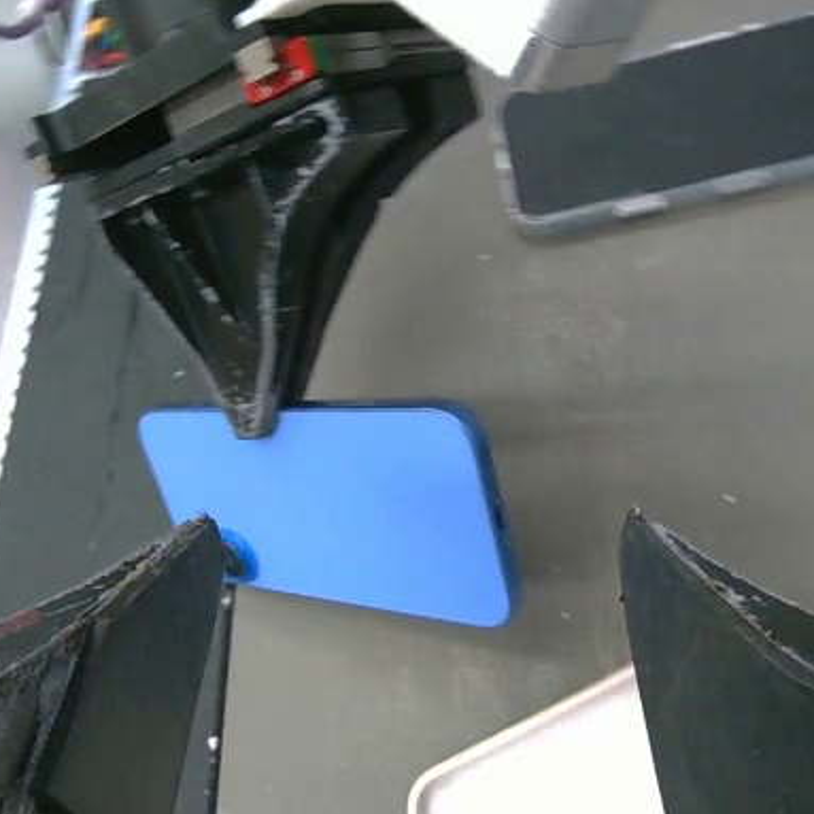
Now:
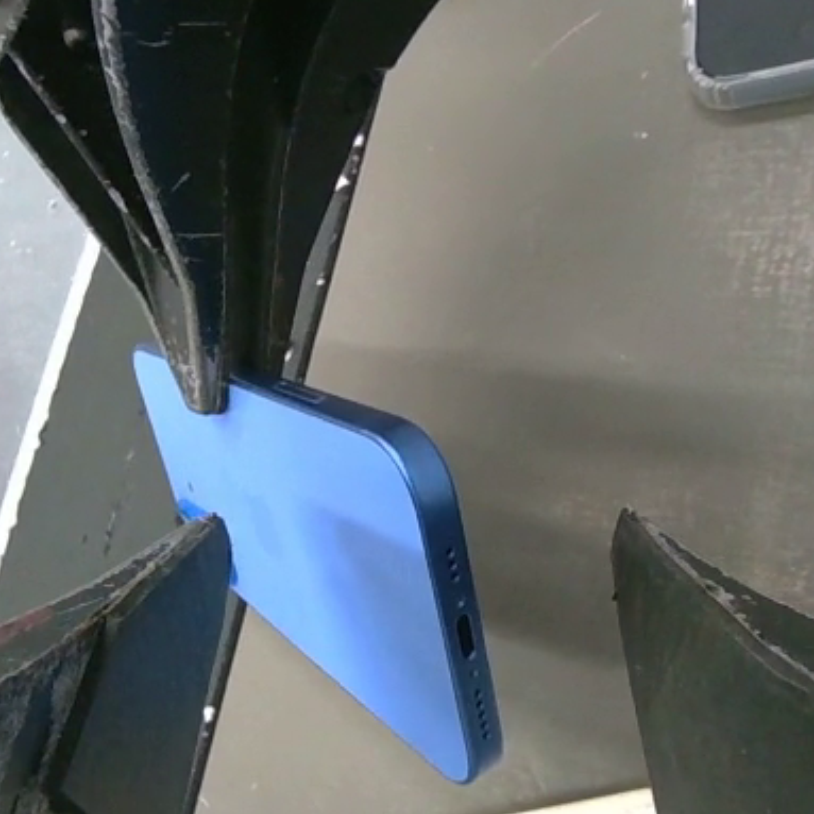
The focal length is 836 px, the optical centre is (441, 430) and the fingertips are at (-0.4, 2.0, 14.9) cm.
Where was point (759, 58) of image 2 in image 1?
[558, 204]
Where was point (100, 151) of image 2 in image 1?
[201, 264]
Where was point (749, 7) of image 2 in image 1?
[545, 170]
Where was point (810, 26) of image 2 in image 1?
[587, 183]
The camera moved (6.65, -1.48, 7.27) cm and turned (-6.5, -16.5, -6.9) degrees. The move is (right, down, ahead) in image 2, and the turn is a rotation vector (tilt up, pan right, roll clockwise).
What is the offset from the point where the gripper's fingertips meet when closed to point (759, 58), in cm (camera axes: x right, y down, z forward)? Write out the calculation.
Same point in image 1: (558, 204)
Lens distortion: small
Corrected for the turn = (558, 204) rotated by (6.5, 16.5, 6.9) degrees = (869, 105)
Shift in x = 869 - 759 = 110 px
Pixels from centre = 869 - 441 = 428 px
Depth = (focal length * move right - pixels from centre * move ahead) / shift = (836 * 6.65 - 428 * 7.27) / 110 = (5559.4 - 3111.56) / 110 = 2447.84 / 110 = 22.3 cm
Right of the camera = (x - centre x) * depth / focal length = (759 - 441) * 22.3 / 836 = 8.5 cm
Down from the camera = (y - centre y) * depth / focal length = (58 - 430) * 22.3 / 836 = -9.9 cm
Offset = (right, down, depth) - fingertips = (8.5, -9.9, 22.3) - (-0.4, 2.0, 14.9) = (8.9, -11.9, 7.4) cm
If I closed now, would that point be between the fingertips? no
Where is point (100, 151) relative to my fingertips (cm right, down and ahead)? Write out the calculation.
Same point in image 1: (201, 264)
Lens distortion: small
Corrected for the turn = (201, 264) rotated by (6.5, 16.5, 6.9) degrees = (471, 157)
Shift in x = 471 - 100 = 371 px
Pixels from centre = 471 - 441 = 30 px
Depth = (focal length * move right - pixels from centre * move ahead) / shift = (836 * 6.65 - 30 * 7.27) / 371 = (5559.4 - 218.1) / 371 = 5341.3 / 371 = 14.4 cm
Right of the camera = (x - centre x) * depth / focal length = (100 - 441) * 14.4 / 836 = -5.9 cm
Down from the camera = (y - centre y) * depth / focal length = (151 - 430) * 14.4 / 836 = -4.8 cm
Offset = (right, down, depth) - fingertips = (-5.9, -4.8, 14.4) - (-0.4, 2.0, 14.9) = (-5.5, -6.8, -0.5) cm
If I closed now, would that point be between the fingertips? no
